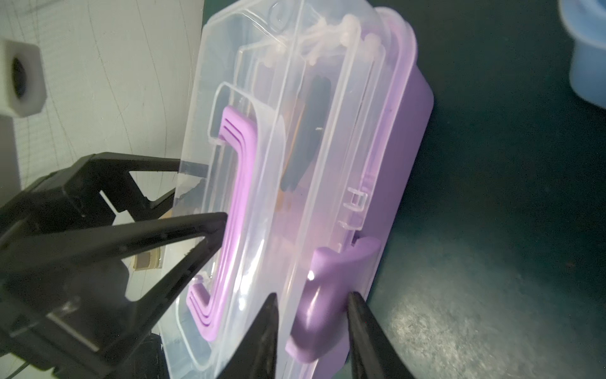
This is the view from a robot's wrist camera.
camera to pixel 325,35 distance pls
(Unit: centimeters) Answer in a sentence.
The distance between the lens and pixel 325,35 is 10.7 centimeters.
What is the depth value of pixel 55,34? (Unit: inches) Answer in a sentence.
In camera coordinates, pixel 55,34 has a depth of 17.1 inches.
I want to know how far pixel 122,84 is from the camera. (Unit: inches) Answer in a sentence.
The camera is separated from pixel 122,84 by 20.0 inches.
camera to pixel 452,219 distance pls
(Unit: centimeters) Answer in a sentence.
Pixel 452,219 appears at a camera distance of 15.0 centimeters.
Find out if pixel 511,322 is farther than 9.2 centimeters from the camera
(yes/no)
Yes
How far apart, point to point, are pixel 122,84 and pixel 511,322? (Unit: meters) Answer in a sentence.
The distance of pixel 122,84 from pixel 511,322 is about 0.743 meters.
